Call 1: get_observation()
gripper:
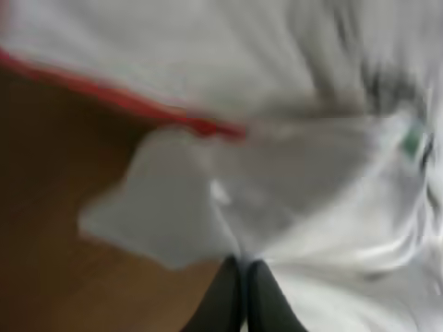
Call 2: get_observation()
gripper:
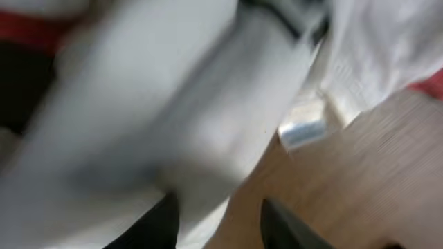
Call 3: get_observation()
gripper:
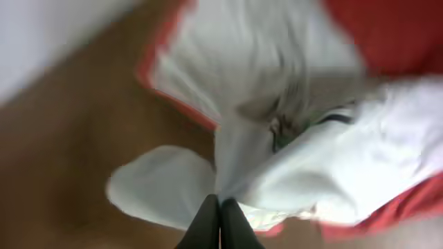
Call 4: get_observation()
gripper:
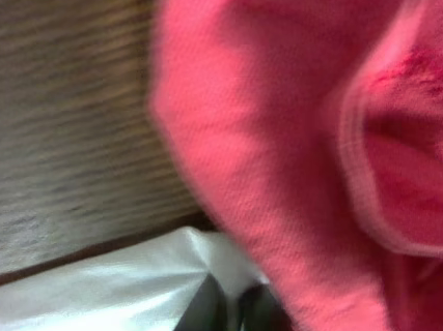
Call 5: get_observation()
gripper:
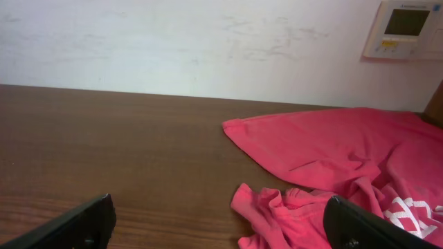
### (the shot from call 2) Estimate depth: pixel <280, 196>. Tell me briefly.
Depth: 184 millimeters.

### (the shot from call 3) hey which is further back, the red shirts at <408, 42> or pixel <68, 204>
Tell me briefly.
The more distant is pixel <68, 204>.

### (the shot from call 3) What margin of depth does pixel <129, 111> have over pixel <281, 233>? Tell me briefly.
Around 76 millimeters deeper.

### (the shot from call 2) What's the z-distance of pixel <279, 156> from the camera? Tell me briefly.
That's 169 millimeters.

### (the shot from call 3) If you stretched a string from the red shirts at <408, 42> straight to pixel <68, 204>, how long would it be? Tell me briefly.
That's roughly 679 millimeters.

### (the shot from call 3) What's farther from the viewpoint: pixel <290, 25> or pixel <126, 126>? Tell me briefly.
It's pixel <126, 126>.

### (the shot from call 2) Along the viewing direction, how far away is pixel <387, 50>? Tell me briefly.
Estimated at 144 millimeters.

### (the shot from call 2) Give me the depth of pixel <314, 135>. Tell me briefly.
It's roughly 166 millimeters from the lens.

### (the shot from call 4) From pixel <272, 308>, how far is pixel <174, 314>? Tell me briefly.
About 38 millimeters, straight-line.

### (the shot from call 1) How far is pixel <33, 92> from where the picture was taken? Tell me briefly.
Depth: 293 millimeters.

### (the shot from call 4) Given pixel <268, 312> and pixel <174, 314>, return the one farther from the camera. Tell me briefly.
It's pixel <174, 314>.

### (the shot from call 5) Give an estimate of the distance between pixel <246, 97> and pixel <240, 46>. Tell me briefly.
Somewhere around 140 millimeters.

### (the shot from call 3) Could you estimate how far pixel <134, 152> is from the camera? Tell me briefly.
I'd say 440 millimeters.

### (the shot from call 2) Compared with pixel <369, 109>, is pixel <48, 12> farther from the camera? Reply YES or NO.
NO

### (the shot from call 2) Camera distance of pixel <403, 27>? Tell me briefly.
Roughly 139 millimeters.

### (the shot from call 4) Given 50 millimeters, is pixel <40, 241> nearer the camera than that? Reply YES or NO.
NO

